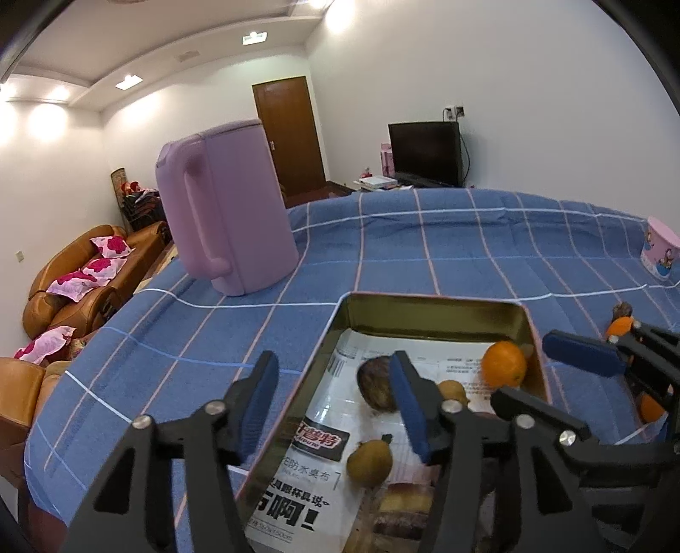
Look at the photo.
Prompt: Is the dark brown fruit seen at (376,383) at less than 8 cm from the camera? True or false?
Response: false

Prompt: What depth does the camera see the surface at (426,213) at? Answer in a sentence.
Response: Looking through the camera, the surface at (426,213) is about 35.8 cm away.

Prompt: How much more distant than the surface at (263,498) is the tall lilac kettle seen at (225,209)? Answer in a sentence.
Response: Measured from the camera, the tall lilac kettle seen at (225,209) sits behind the surface at (263,498) by 16.1 cm.

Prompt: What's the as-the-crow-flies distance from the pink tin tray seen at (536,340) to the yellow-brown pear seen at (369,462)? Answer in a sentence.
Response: The direct distance between the pink tin tray seen at (536,340) and the yellow-brown pear seen at (369,462) works out to 12.9 cm.

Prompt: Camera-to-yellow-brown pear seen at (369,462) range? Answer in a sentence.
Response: The yellow-brown pear seen at (369,462) lies at roughly 11.3 cm from the camera.

